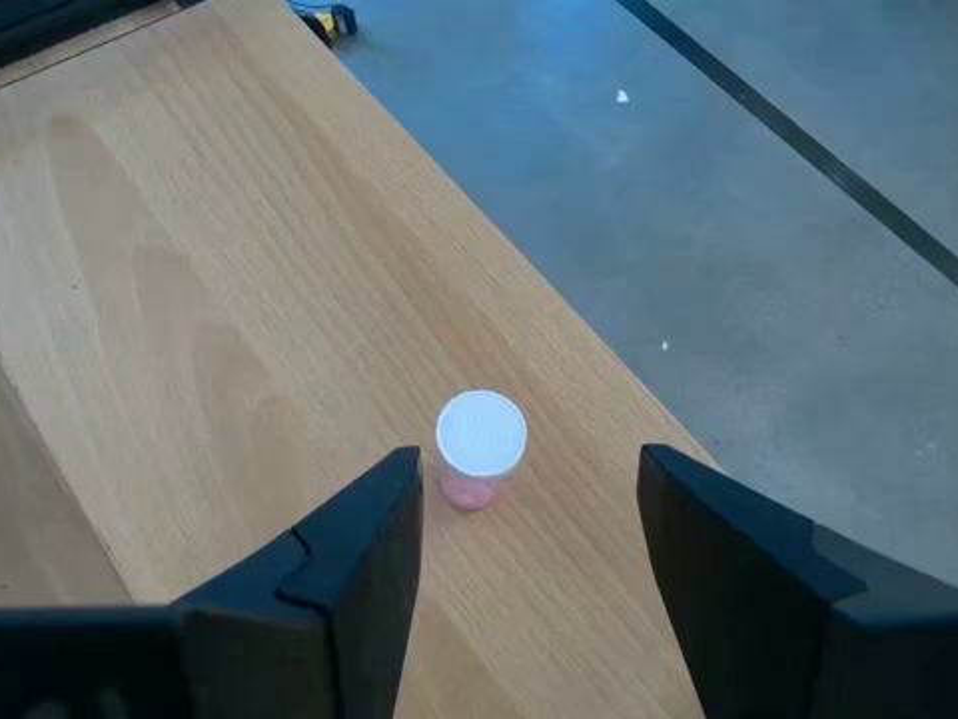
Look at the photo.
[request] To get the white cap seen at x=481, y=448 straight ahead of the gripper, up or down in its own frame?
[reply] Down.
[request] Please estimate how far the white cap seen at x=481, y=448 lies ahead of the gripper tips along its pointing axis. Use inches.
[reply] 2.6 in.
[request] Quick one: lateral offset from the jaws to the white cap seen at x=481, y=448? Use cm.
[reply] Left 1.0 cm.
